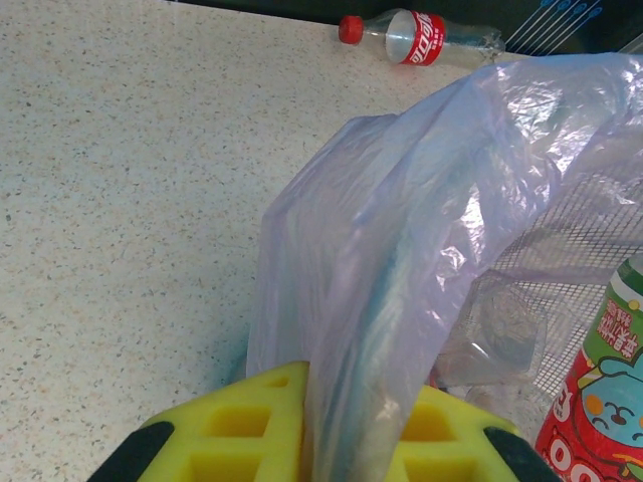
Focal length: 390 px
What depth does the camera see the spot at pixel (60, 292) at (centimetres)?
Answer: 29.7
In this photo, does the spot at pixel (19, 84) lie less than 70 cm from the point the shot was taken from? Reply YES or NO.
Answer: YES.
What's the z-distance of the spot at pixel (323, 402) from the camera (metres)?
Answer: 0.061
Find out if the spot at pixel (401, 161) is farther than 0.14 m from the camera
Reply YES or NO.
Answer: NO.
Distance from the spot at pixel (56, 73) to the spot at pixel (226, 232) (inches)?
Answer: 8.3
